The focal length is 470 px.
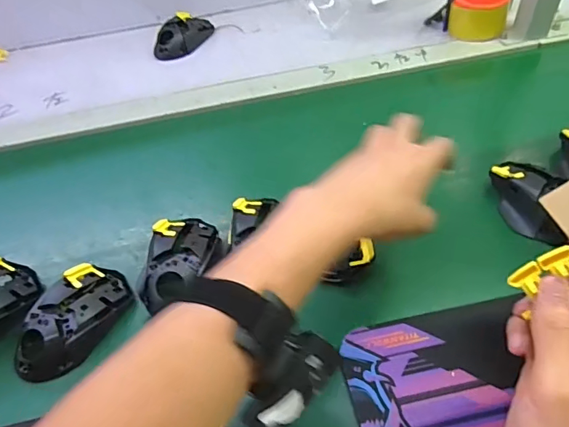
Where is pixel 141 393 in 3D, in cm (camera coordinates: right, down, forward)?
(-6.7, 8.4, 21.4)

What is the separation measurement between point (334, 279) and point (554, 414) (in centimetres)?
23.2

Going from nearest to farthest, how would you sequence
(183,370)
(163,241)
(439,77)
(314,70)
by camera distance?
(183,370)
(163,241)
(314,70)
(439,77)

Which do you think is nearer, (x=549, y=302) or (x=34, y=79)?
(x=549, y=302)

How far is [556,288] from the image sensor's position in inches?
9.86

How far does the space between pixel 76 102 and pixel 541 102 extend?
0.721m

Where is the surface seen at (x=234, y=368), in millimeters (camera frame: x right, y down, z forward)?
(-26, 83, 246)

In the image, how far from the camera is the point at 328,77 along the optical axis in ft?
2.307

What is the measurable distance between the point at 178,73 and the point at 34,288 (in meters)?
0.438

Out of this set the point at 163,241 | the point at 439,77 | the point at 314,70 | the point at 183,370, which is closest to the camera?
the point at 183,370

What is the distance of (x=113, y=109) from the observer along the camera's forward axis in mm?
691

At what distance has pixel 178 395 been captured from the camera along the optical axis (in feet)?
0.735

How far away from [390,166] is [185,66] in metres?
0.535

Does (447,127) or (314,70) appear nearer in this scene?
(314,70)

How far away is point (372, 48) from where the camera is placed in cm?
76.5

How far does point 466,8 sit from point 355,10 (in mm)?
180

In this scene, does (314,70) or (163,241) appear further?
(314,70)

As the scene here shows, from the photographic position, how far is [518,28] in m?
0.725

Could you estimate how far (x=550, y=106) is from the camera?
760mm

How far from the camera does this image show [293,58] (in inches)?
30.72

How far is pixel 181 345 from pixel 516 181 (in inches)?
15.55

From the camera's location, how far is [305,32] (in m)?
0.803

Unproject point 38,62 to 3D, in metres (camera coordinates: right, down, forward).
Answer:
(-0.393, -0.238, 0.778)
